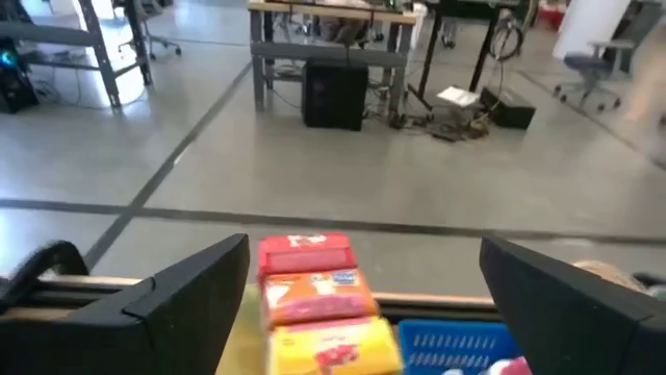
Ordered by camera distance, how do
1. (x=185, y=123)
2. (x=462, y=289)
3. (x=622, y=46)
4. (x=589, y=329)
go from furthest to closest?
(x=622, y=46) → (x=185, y=123) → (x=462, y=289) → (x=589, y=329)

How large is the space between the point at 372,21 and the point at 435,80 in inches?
54.16

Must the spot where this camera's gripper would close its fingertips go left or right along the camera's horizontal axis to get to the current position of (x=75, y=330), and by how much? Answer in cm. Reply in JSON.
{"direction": "left", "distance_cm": 4.5}

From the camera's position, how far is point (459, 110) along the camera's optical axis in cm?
309.7

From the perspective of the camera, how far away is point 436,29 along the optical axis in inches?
111.91

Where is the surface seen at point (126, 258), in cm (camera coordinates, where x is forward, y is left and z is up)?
(146.6, 91.9, -29.9)

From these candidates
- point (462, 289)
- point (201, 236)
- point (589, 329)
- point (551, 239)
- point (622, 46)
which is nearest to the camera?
point (589, 329)

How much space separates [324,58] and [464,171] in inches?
52.18

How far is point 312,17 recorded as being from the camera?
9.480ft

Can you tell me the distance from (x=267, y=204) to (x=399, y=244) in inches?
28.95

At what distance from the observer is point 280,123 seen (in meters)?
2.714

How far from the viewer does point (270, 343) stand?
7.78 inches

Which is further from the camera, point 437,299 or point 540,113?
point 540,113

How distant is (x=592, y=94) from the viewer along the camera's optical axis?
12.765 feet

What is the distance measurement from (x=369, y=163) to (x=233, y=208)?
38.23 inches

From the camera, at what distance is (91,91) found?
287.8cm

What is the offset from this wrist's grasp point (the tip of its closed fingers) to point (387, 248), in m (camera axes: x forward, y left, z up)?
(1.541, -0.242, -0.264)

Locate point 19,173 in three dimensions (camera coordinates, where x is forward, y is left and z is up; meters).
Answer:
(1.926, 1.828, 0.099)

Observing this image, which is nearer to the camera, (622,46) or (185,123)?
(185,123)

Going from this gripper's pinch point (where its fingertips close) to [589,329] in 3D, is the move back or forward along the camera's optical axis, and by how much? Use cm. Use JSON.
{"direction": "back", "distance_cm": 4.2}

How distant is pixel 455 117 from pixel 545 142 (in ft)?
2.513

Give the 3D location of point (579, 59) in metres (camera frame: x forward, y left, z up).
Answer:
(3.584, -2.613, 1.403)

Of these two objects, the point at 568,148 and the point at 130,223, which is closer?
the point at 130,223

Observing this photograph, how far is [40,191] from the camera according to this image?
180.8 centimetres

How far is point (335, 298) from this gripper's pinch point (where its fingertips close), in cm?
12.6

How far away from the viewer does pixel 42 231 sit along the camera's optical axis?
5.134 ft

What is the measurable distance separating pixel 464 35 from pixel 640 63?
2.323 meters
